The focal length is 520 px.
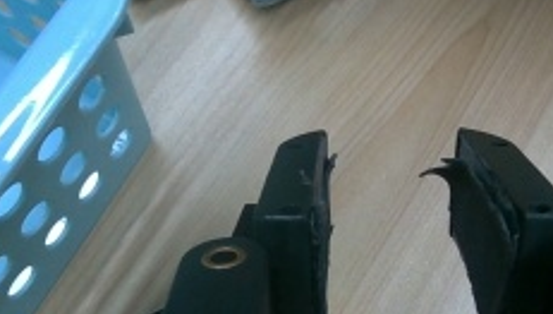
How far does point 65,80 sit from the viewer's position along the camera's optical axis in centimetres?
10.0

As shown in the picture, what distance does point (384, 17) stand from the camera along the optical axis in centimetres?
20.5

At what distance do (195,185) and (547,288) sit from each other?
125mm

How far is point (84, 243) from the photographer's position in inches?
6.75

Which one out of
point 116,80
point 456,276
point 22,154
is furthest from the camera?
point 456,276

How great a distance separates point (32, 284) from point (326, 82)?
11.4 cm

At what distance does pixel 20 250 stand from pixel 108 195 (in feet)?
0.126

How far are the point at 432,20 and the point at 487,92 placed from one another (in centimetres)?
3.7

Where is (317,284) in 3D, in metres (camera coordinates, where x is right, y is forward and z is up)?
(0.007, 0.082, -0.020)

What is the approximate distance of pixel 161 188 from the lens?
0.179 metres

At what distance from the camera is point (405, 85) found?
194 millimetres

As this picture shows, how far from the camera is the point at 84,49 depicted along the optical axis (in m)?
0.102

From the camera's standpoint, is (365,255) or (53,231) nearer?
(53,231)

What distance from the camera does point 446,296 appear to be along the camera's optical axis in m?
0.165

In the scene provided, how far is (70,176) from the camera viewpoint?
14.3 cm

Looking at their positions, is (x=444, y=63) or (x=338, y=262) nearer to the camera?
(x=338, y=262)

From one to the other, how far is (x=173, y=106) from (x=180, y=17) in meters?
0.037

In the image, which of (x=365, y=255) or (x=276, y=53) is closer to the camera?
(x=365, y=255)

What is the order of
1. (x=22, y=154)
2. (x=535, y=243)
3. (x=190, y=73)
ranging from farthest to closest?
(x=190, y=73) → (x=22, y=154) → (x=535, y=243)

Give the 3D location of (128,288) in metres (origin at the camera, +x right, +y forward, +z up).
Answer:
(-0.045, 0.166, -0.041)

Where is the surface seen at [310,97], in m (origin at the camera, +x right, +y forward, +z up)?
(0.013, 0.192, 0.022)

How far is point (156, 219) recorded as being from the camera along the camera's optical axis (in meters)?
0.175

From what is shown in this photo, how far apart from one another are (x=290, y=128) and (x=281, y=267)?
0.110 meters
